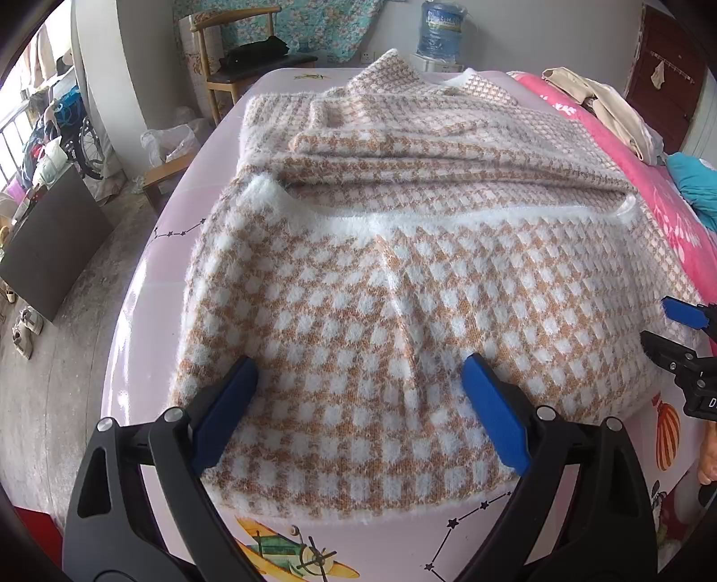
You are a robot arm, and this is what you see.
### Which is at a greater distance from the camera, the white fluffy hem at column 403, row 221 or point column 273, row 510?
The white fluffy hem at column 403, row 221.

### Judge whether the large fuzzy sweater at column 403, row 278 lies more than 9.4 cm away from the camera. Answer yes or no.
Yes.

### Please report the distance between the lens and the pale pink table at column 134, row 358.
12.3 cm.

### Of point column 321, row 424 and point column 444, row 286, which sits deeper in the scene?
Point column 444, row 286.

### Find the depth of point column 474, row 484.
7.8 cm.

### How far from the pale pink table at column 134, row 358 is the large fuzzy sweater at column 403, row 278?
16.8 cm.

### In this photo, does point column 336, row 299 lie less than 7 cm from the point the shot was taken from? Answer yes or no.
No.

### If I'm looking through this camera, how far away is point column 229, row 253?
12.9 cm.

